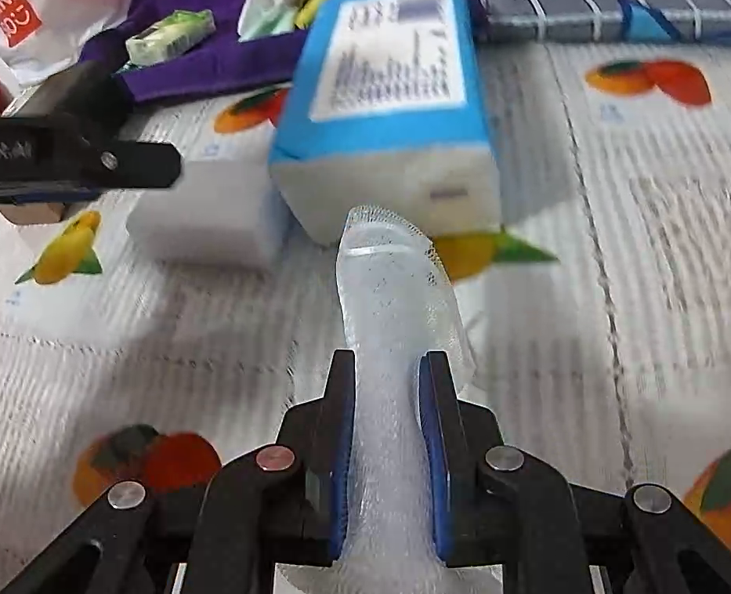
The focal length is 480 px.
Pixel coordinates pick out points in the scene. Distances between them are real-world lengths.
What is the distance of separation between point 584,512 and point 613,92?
9.91 inches

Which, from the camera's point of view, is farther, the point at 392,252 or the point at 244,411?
the point at 244,411

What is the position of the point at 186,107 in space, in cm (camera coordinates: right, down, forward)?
(-14.0, -14.2, 33.4)

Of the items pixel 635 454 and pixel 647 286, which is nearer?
pixel 635 454

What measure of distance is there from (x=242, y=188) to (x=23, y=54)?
0.519 m

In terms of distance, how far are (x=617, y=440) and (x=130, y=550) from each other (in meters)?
0.151

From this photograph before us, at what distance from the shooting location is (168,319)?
224 mm

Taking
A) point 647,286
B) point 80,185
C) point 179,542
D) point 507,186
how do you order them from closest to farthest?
point 179,542
point 80,185
point 647,286
point 507,186

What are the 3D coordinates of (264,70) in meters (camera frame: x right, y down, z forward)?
(-0.073, -0.156, 0.306)

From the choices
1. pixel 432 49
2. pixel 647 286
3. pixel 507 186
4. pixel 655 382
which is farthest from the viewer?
pixel 507 186

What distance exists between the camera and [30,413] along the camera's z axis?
0.214 m

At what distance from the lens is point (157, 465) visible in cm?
18.4

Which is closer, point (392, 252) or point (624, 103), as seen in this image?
point (392, 252)

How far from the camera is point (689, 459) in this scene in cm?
13.4

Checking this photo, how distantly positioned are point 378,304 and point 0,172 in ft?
0.367

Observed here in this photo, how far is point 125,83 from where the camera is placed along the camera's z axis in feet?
1.078

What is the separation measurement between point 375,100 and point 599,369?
13.7 cm

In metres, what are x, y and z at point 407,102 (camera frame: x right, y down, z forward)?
(0.016, -0.077, 0.179)

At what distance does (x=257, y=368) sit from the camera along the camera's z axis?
0.651ft

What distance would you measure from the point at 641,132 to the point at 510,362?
151 millimetres

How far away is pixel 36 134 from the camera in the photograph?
10.9cm

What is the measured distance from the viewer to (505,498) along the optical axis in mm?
72

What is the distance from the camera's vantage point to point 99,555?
0.187 ft
